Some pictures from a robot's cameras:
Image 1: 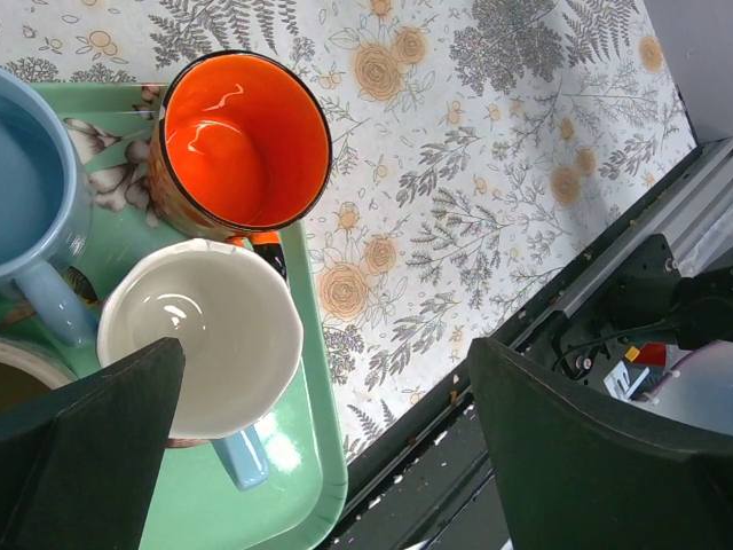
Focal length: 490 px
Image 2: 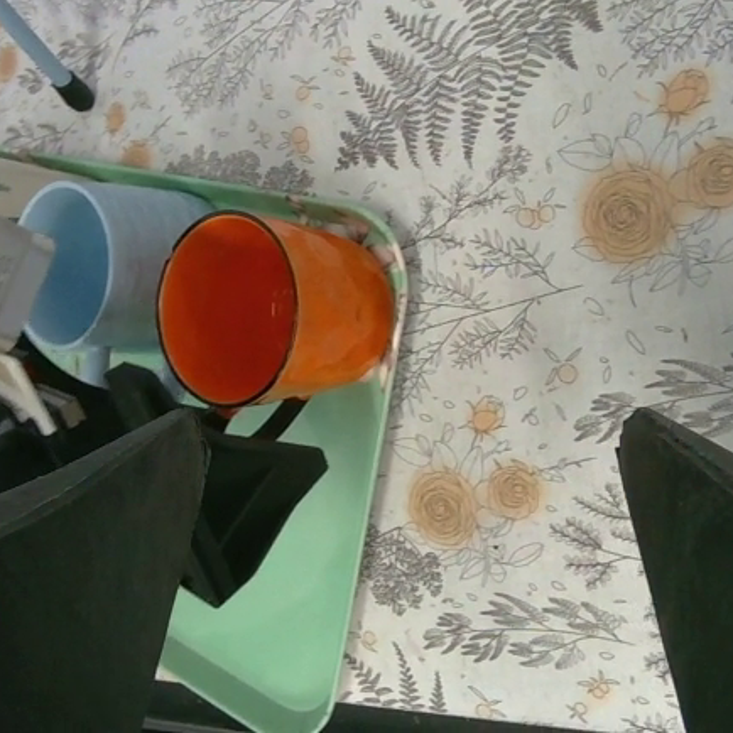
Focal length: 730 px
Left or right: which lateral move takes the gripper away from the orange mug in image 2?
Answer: right
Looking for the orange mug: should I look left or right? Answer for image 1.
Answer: left
